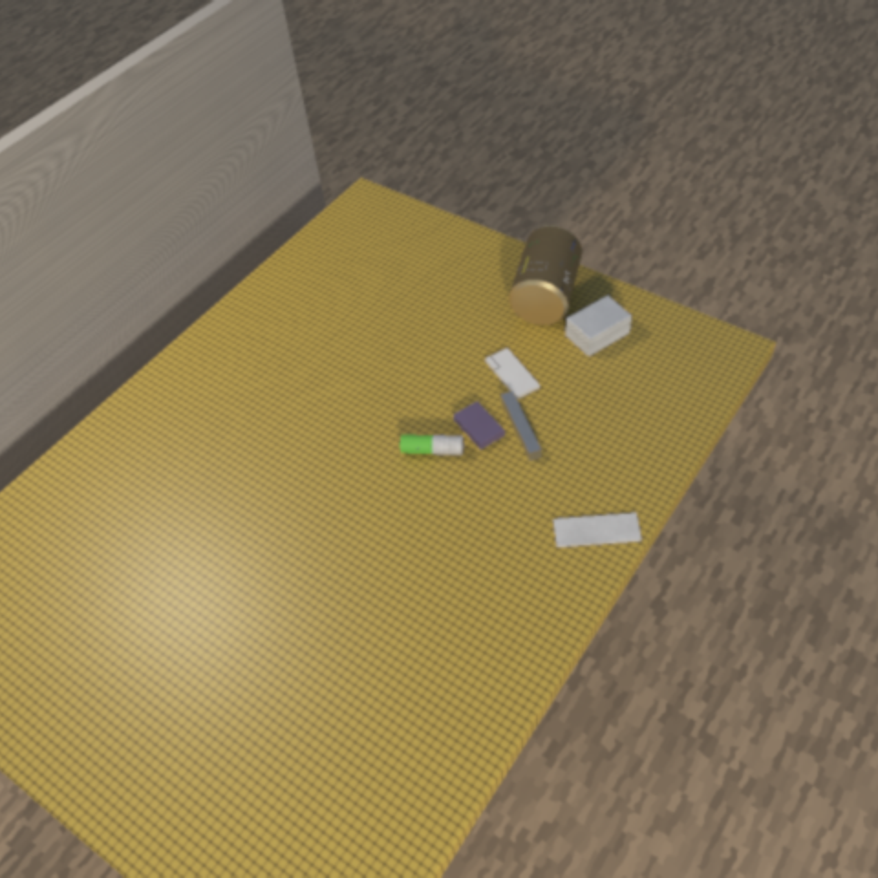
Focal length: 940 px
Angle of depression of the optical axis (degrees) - 52°
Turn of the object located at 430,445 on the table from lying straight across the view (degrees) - 6°
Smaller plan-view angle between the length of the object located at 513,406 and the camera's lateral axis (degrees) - 72°
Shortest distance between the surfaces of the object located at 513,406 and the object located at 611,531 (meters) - 0.083 meters
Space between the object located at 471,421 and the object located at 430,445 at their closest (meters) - 0.010 meters
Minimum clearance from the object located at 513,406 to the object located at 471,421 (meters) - 0.013 meters
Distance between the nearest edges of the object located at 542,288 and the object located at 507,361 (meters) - 0.049 meters
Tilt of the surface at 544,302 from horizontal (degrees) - 90°
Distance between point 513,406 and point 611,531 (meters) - 0.192 meters
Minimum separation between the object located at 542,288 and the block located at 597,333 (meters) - 0.010 meters
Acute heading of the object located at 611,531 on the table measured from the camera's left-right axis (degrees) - 2°
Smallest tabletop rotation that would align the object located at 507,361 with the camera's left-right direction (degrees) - 60°
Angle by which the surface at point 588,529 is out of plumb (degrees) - 90°
